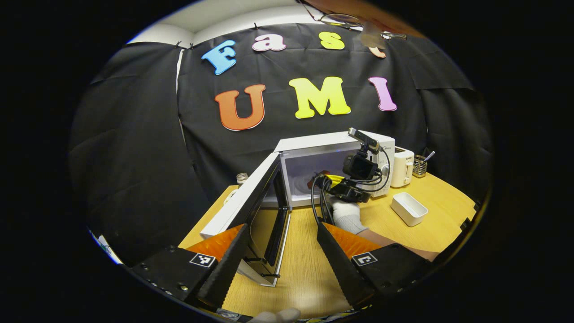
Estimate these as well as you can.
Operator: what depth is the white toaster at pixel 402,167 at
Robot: About 41.7 centimetres
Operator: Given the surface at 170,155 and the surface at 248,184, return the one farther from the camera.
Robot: The surface at 170,155
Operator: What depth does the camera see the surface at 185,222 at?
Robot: About 63.1 centimetres
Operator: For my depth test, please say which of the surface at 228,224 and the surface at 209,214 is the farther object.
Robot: The surface at 209,214
